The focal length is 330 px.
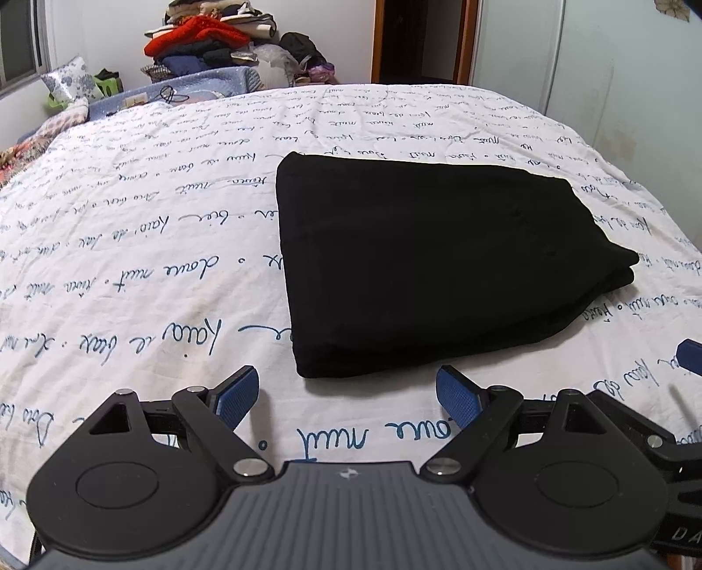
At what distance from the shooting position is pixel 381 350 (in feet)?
0.516

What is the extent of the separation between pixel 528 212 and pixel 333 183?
6.67 inches

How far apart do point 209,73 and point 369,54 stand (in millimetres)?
1657

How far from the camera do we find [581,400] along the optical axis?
0.241 feet

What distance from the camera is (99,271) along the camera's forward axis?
21.9 cm

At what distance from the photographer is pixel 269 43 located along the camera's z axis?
187.2 cm

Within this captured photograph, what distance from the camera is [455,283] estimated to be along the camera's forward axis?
0.185 m

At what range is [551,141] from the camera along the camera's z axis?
44.6 centimetres

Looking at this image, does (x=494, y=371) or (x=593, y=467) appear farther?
(x=494, y=371)

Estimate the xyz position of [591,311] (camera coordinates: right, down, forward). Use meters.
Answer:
(0.183, 0.016, 0.199)

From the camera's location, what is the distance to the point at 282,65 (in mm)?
1870

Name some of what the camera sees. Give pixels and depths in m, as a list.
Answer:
- white bedsheet (131, 244): 0.242 m
- folded black pants (421, 264): 0.197 m

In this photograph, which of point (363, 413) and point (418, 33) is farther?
point (418, 33)

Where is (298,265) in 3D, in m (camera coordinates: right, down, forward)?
(-0.031, -0.015, 0.202)

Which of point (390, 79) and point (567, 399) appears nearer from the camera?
point (567, 399)

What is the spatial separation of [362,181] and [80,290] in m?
0.259

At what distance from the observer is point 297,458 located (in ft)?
0.439

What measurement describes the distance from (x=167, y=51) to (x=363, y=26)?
4.871 feet
